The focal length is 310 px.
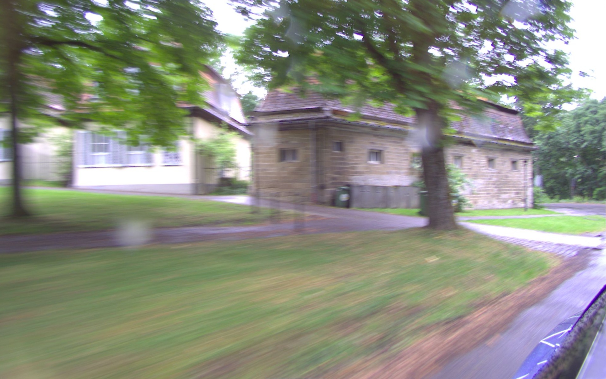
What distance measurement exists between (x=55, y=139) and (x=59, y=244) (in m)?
14.9

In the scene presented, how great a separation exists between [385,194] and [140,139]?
36.1 ft

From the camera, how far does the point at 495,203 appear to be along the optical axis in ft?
71.9

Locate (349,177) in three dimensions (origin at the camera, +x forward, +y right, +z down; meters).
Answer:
(15.03, 2.43, -0.38)

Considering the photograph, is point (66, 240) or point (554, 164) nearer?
point (66, 240)

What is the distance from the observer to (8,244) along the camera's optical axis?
5.22 meters

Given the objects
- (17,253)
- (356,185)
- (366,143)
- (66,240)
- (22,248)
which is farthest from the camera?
(366,143)

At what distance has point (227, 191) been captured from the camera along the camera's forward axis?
16.9 m

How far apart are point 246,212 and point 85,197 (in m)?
6.22

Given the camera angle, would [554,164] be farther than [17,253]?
Yes

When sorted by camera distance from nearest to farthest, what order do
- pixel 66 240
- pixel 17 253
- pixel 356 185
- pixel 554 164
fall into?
pixel 17 253
pixel 66 240
pixel 356 185
pixel 554 164

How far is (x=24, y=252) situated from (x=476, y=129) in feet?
76.6

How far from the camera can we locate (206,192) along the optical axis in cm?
1678

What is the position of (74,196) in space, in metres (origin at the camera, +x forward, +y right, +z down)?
(11.42, -8.20, 0.36)

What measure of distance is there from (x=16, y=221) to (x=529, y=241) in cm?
1275

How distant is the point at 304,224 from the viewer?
9032 millimetres

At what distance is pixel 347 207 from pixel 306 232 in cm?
632

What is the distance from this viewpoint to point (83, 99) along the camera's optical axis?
10048 millimetres

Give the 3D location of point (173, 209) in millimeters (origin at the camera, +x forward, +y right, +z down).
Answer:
(10091, -4051, 726)

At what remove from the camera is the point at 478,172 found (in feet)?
68.3

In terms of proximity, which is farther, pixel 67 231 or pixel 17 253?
pixel 67 231

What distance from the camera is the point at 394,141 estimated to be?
656 inches

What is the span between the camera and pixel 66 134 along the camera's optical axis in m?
17.8
